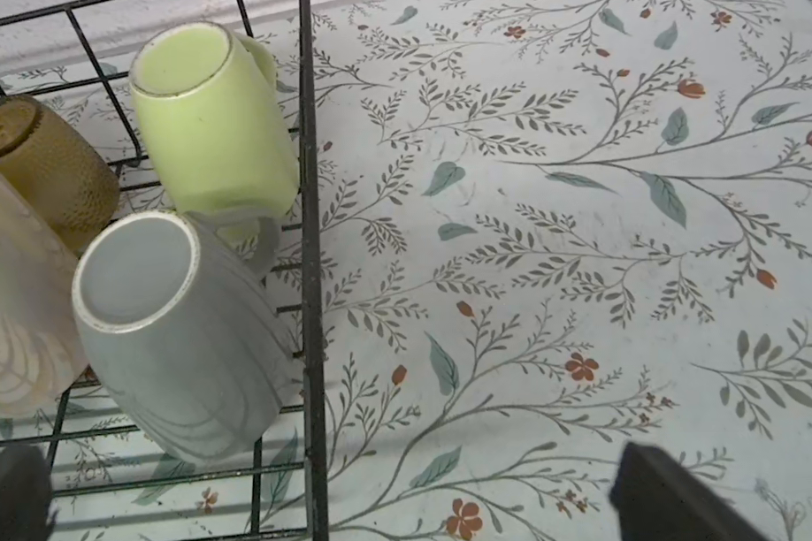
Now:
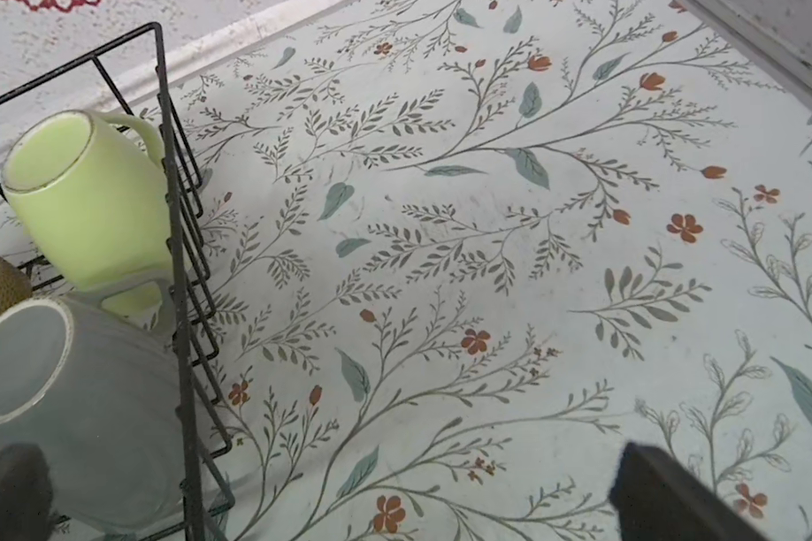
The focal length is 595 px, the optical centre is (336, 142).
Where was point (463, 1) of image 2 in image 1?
[612, 1]
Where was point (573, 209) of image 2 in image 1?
[711, 256]
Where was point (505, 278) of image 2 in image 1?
[623, 310]
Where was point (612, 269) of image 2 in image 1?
[748, 332]
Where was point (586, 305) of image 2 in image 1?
[712, 363]
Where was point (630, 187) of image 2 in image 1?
[780, 249]
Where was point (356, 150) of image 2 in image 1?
[472, 132]
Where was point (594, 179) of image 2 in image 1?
[739, 230]
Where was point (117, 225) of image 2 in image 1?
[233, 151]
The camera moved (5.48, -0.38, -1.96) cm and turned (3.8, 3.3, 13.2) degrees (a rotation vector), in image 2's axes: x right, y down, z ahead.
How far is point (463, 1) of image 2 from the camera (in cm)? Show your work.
Same point in image 1: (612, 1)
Lens distortion: small, but non-square pixels can throw off triangulation
Depth ≈ 50.1 cm
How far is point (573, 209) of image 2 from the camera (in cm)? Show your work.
Same point in image 1: (711, 256)
Lens distortion: small
With the camera's turn undone = (711, 256) rotated by (-3.8, -3.3, -13.2) degrees = (688, 209)
Disparity in x = 688 - 573 = 115 px
Pixels from centre = 688 - 336 = 352 px
Depth = (focal length · move right - pixels from centre · move ahead) / disparity = (595 · 5.48 - 352 · (-1.96)) / 115 = (3260.6 - (-689.92)) / 115 = 3950.52 / 115 = 34.4 cm
